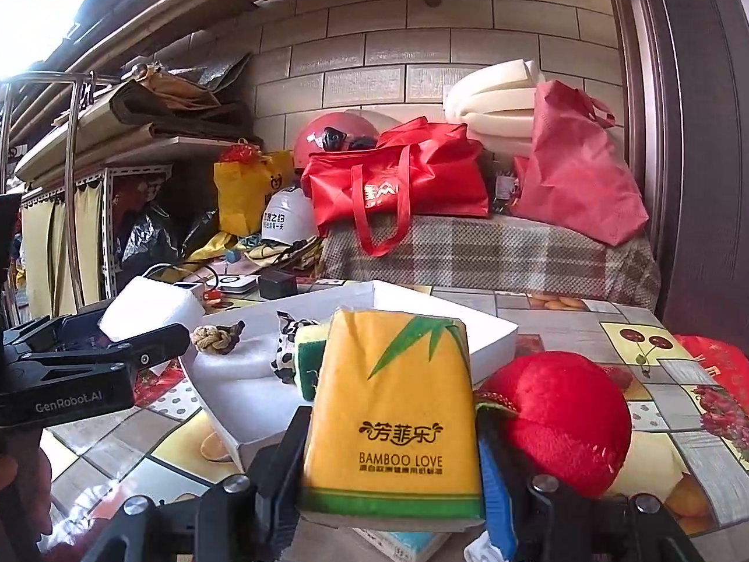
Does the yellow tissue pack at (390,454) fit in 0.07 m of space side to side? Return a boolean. True
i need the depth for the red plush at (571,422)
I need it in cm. Its depth is about 9.4 cm.
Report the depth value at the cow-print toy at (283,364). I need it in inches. Looks like 12.5 in.
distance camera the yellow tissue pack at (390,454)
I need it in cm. Roughly 9.2 cm.
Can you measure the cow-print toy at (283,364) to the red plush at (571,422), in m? approx 0.271 m
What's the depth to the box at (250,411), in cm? Estimated at 28.6 cm.
